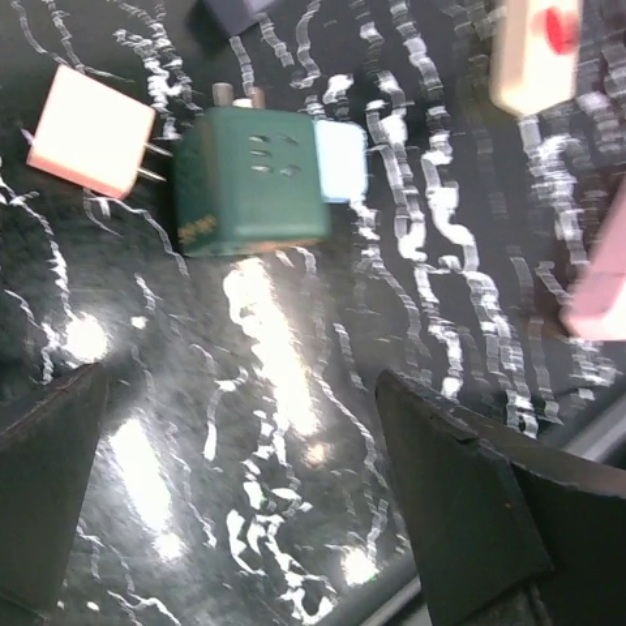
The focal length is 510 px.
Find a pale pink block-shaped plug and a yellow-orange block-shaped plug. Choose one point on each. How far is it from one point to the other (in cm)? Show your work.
Pale pink block-shaped plug: at (94, 129), depth ~ 21.5 cm
Yellow-orange block-shaped plug: at (537, 38), depth ~ 36.0 cm
Offset across the image ~ 29.8 cm
Depth offset = 36.0 - 21.5 = 14.5 cm
Distance = sqrt(offset across the image**2 + depth offset**2) = sqrt(29.8**2 + 14.5**2) = 33.1 cm
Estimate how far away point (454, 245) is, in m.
0.352
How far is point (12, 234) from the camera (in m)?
0.222
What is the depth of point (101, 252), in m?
0.240
